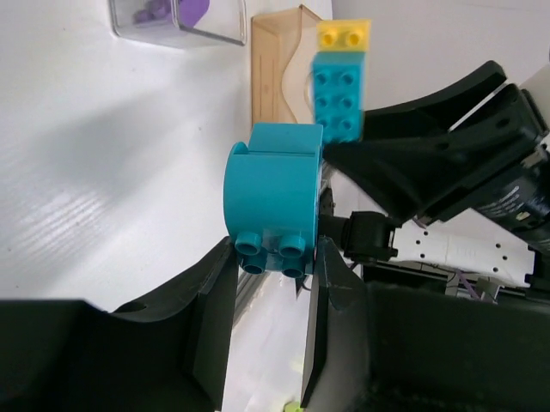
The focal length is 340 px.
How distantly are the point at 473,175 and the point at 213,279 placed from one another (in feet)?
0.57

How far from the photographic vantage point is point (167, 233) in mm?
309

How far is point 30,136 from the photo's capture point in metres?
0.20

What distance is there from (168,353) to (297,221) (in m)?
0.07

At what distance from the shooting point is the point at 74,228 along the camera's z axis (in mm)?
229

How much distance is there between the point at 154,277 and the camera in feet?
0.99

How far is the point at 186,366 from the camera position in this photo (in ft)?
0.24

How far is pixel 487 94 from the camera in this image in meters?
0.22

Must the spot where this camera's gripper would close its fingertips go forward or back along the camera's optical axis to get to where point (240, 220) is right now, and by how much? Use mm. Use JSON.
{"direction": "back", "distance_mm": 29}

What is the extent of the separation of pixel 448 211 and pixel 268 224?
164mm

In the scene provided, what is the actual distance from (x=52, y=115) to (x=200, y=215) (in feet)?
0.55

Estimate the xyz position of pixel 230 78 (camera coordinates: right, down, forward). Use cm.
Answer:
(-4.8, -14.2, 36.6)

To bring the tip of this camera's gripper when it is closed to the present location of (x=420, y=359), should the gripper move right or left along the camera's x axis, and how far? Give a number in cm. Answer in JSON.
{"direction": "right", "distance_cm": 2.1}

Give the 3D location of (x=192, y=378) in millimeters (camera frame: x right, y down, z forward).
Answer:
(-19, 40, 79)

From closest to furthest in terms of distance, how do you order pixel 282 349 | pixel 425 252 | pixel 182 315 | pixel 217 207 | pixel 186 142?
pixel 182 315 < pixel 186 142 < pixel 217 207 < pixel 425 252 < pixel 282 349

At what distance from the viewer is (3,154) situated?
0.19m

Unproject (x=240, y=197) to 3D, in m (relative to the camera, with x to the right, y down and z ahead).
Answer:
(-0.012, -0.004, 0.117)

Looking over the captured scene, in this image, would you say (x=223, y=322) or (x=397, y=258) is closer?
(x=223, y=322)

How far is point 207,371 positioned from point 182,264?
249 millimetres

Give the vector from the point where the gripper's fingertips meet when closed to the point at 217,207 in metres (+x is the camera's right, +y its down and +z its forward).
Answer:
(-0.057, -0.019, 0.224)

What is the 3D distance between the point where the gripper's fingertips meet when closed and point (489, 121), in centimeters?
15.1

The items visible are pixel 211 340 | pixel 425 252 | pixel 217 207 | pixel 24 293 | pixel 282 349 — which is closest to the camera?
pixel 211 340

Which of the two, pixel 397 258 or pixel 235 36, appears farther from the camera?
pixel 397 258

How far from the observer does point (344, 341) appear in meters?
0.06

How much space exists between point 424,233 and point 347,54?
1.297 ft

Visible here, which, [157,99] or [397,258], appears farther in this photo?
[397,258]

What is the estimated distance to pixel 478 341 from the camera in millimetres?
32
